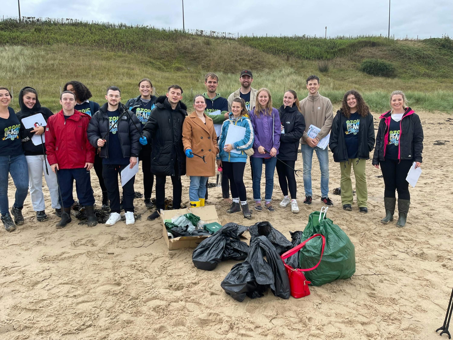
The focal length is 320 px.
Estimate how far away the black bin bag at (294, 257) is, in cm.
336.1
